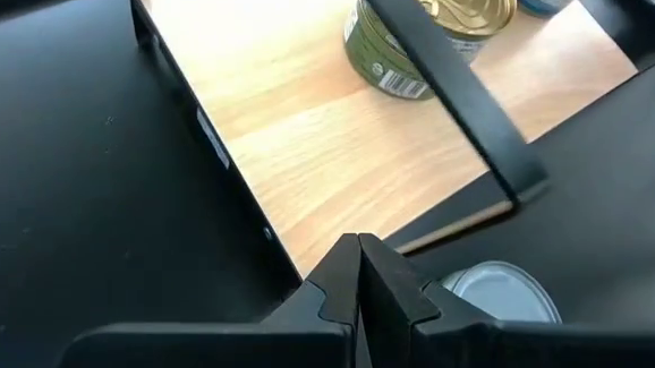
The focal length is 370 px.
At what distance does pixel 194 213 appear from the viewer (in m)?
0.22

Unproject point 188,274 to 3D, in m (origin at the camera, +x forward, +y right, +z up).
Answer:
(0.205, -0.078, -0.051)

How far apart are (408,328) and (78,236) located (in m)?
0.20

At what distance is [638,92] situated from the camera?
0.42 metres

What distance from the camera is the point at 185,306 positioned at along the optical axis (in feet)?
0.65

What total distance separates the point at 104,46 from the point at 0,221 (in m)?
0.12

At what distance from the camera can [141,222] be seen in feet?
0.68

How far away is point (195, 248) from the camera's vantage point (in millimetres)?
211

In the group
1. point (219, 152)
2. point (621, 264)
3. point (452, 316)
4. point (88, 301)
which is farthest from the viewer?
point (621, 264)

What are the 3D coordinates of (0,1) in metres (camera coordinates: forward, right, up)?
(0.228, -0.204, 0.114)

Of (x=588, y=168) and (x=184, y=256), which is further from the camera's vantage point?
(x=588, y=168)

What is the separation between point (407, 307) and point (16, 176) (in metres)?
0.23

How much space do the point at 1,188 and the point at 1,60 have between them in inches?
3.23

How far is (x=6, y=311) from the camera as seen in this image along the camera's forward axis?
174 mm

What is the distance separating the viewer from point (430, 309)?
6.3 centimetres

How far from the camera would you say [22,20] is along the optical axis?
8.98 inches

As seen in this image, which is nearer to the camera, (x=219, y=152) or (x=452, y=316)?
(x=452, y=316)

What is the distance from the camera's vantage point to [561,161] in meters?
0.34

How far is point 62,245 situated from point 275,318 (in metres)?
0.18

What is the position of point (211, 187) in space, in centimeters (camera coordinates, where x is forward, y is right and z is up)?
(22.7, -7.2, -0.2)

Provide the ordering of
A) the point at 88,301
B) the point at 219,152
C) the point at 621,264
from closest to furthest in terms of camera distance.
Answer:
the point at 88,301
the point at 219,152
the point at 621,264

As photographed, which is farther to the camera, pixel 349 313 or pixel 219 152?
pixel 219 152

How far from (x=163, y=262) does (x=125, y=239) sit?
0.95 inches
